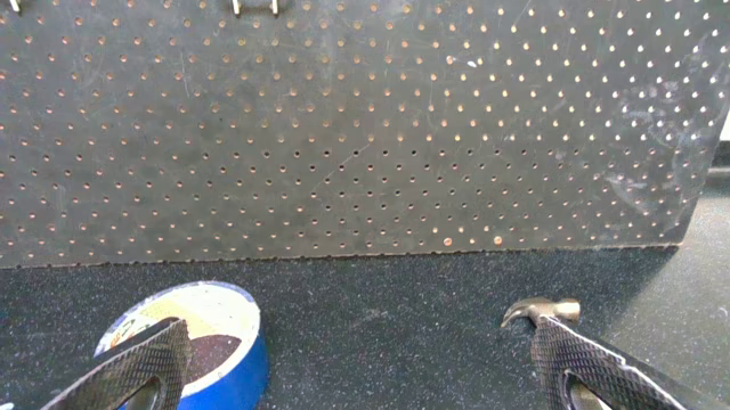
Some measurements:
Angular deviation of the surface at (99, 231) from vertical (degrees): 5 degrees
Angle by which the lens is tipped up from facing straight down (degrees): 62 degrees
